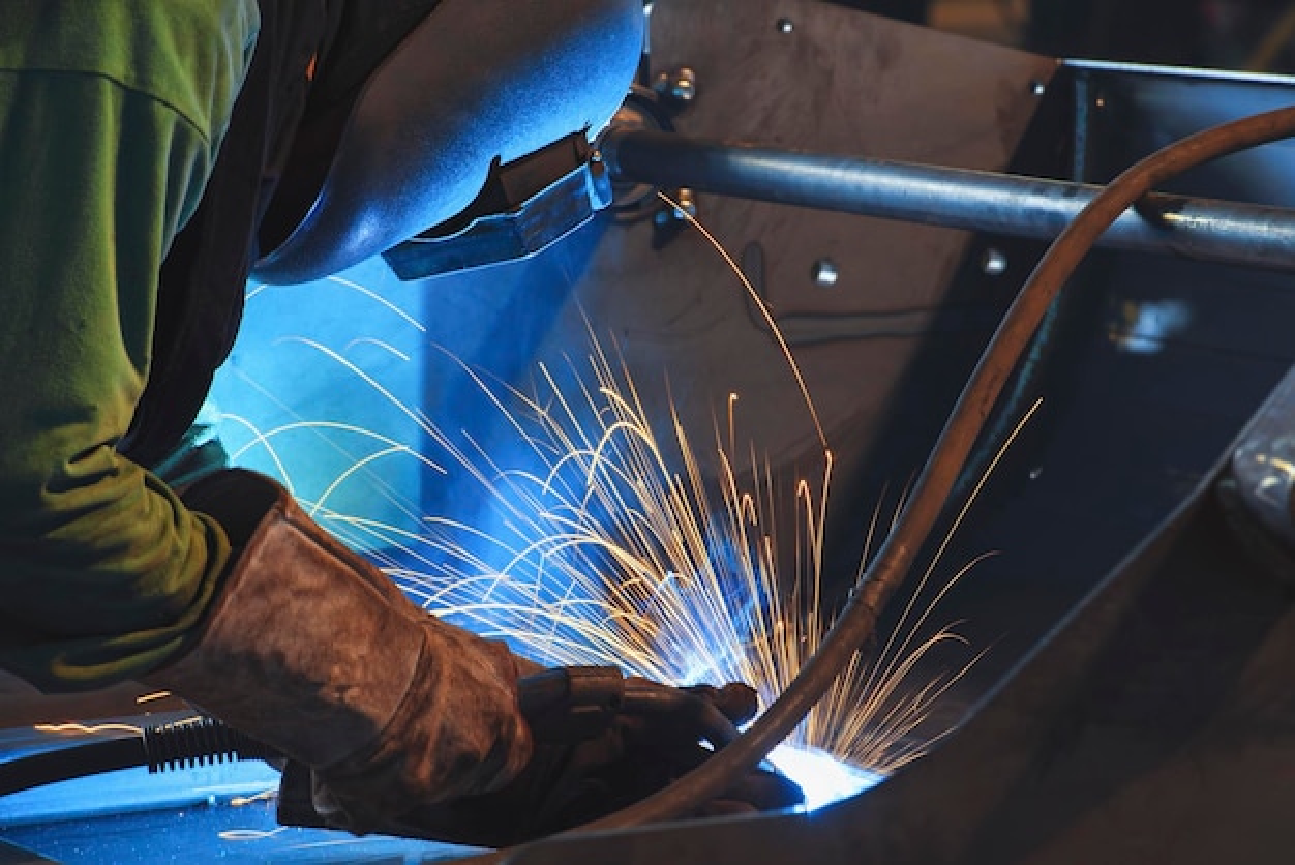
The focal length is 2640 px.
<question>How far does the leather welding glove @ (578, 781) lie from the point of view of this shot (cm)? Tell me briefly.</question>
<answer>Relative to the camera, the leather welding glove @ (578, 781) sits at a depth of 151.0 cm.</answer>
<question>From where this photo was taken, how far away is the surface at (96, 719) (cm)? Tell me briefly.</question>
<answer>The surface at (96, 719) is at a depth of 173.0 cm.</answer>
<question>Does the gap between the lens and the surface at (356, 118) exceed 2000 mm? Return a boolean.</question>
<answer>false</answer>
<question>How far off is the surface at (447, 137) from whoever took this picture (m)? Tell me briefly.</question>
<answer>The surface at (447, 137) is at a depth of 1.525 m.</answer>
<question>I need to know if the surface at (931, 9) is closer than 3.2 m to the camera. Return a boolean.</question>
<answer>true</answer>
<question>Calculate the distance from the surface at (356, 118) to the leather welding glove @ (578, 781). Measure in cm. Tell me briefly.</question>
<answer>The estimated distance from the leather welding glove @ (578, 781) to the surface at (356, 118) is 39.5 cm.</answer>
